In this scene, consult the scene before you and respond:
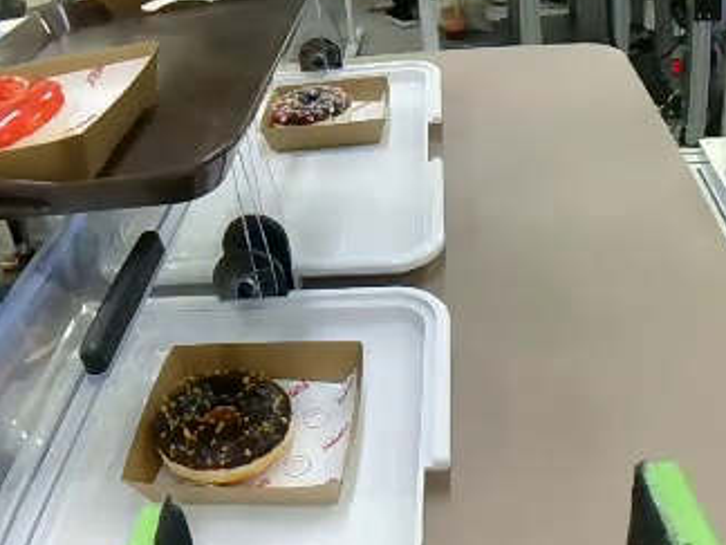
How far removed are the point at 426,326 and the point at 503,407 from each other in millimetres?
84

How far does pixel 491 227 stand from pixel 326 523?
1.142 feet

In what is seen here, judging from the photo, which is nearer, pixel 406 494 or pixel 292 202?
pixel 406 494

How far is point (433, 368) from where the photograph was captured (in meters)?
0.549

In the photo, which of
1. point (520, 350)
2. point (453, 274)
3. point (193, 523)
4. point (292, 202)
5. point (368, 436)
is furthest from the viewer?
point (292, 202)

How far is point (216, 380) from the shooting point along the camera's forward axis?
0.552 meters

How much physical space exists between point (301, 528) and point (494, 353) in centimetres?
20.3

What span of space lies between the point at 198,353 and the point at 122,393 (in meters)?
0.068

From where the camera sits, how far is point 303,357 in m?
0.571

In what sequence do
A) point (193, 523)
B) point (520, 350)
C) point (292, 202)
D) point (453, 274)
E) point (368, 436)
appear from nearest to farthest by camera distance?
point (193, 523)
point (368, 436)
point (520, 350)
point (453, 274)
point (292, 202)

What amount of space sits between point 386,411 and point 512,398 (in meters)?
0.088

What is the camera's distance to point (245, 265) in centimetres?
60.4

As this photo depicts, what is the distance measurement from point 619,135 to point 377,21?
3259 millimetres

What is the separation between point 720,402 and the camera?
1.712ft

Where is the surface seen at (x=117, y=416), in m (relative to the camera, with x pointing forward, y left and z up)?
(0.564, 0.177, -0.104)

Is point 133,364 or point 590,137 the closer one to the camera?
point 133,364

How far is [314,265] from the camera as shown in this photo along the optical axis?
0.662 m

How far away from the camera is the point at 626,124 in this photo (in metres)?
0.870

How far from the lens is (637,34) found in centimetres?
300.8

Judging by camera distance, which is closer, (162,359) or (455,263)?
(162,359)

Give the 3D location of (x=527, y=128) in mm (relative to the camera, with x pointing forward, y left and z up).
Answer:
(884, -184, 159)

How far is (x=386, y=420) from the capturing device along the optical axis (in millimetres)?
536

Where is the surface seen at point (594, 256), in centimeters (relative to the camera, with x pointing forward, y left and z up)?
(67.5, -19.8, 1.3)
